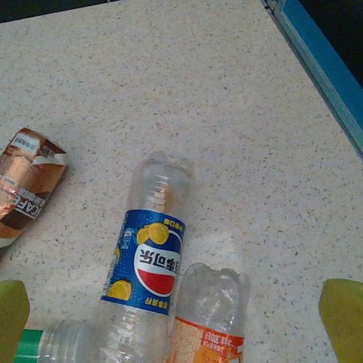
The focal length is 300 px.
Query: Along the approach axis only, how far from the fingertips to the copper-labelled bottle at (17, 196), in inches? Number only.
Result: 6.7
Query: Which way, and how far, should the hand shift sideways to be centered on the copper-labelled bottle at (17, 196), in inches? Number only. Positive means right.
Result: -5.6
